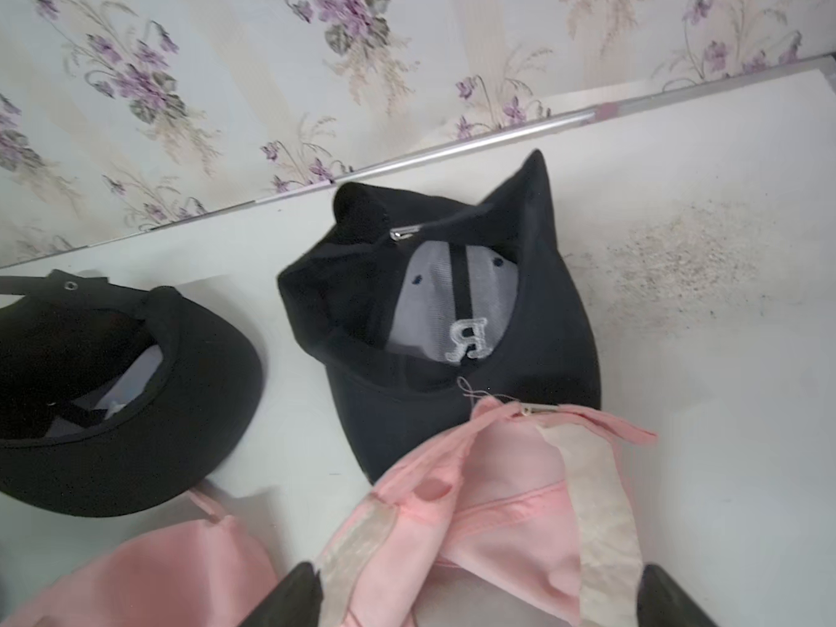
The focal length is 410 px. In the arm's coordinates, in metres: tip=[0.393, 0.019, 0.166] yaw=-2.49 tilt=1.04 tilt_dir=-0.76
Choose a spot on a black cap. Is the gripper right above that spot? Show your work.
Black cap: at (401, 400)
Going straight down, the gripper lands at: (542, 608)
Gap right in the picture ~ -0.084 m
Gap up in the picture ~ 0.111 m
Picture right, in the arm's axes = (cos(yaw), sin(yaw)) = (cos(-2.49), sin(-2.49)) = (-0.795, -0.606)
Picture up, in the arm's axes = (-sin(yaw), cos(yaw)) = (0.606, -0.795)
Move = gap right * picture right + gap up * picture up = -0.084 * (-0.795, -0.606) + 0.111 * (0.606, -0.795) = (0.134, -0.037) m
New position = tip + move = (0.393, 0.019) + (0.134, -0.037) = (0.527, -0.018) m
Length of the move = sqrt(0.134**2 + (-0.037)**2) = 0.139 m
Lined up (within 0.02 m)? 0.139 >= 0.02, so no
